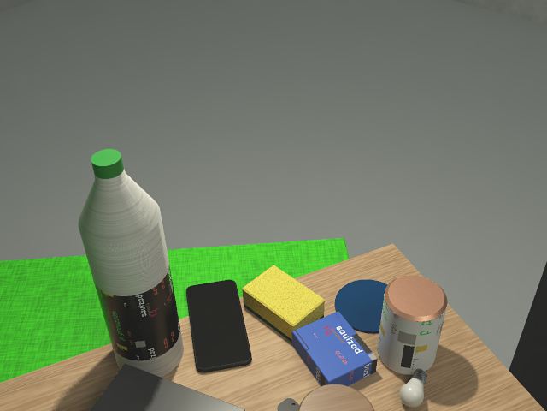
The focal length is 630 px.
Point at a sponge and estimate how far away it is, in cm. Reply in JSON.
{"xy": [282, 301], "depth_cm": 84.9}
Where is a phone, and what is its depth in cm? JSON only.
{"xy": [217, 326], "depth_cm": 85.6}
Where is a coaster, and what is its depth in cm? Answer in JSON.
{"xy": [361, 304], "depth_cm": 88.7}
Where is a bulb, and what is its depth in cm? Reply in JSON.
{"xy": [414, 389], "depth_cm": 75.1}
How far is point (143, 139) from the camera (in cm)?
269.6
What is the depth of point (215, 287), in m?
0.912
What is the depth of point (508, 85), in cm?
299.9
